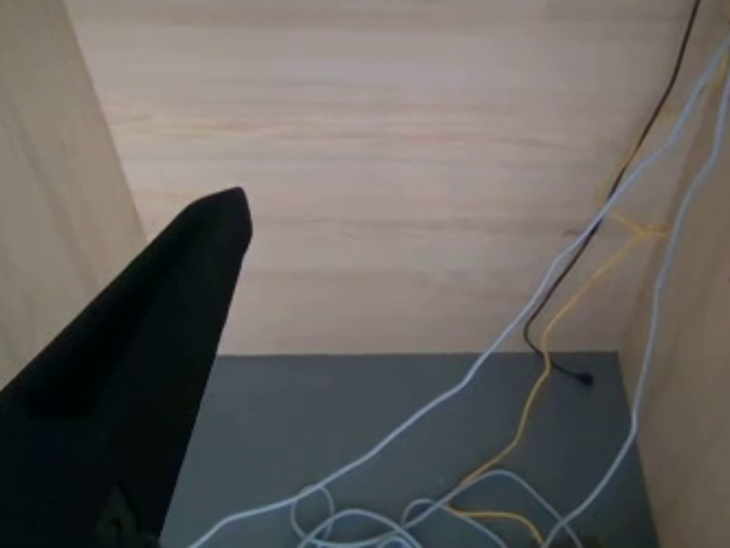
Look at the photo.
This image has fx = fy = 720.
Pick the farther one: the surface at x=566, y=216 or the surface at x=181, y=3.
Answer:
the surface at x=566, y=216
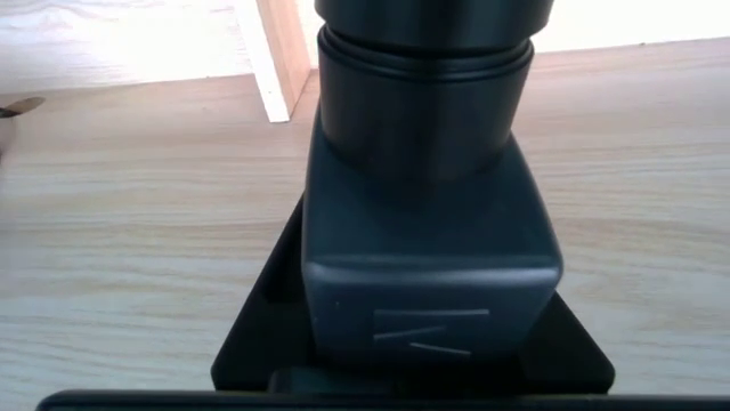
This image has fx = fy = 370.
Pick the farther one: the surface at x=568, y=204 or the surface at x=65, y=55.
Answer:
the surface at x=65, y=55
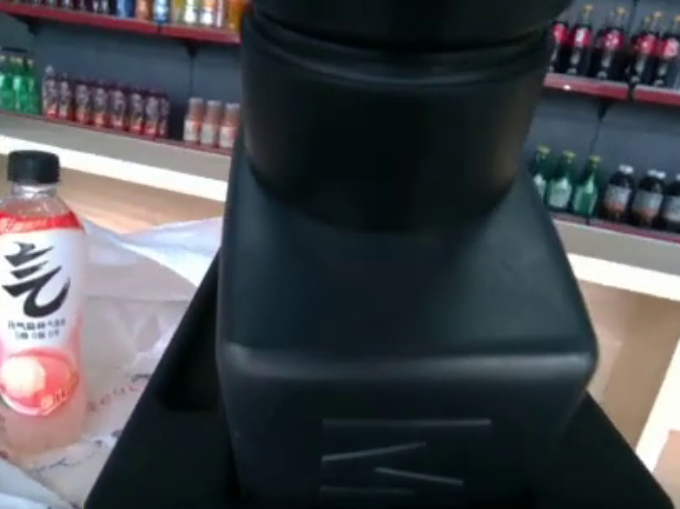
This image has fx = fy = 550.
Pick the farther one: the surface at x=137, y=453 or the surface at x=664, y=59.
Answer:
the surface at x=664, y=59
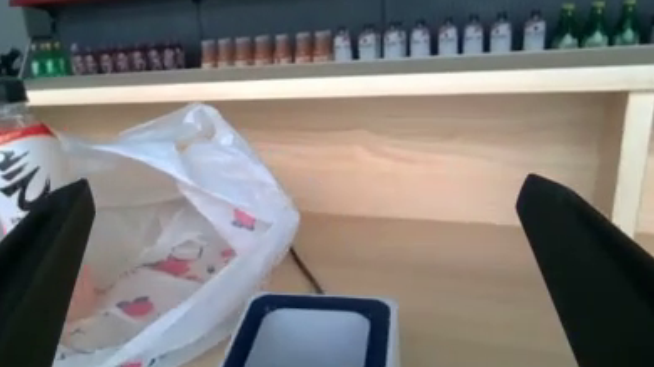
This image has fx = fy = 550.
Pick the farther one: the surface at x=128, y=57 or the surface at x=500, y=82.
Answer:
the surface at x=128, y=57
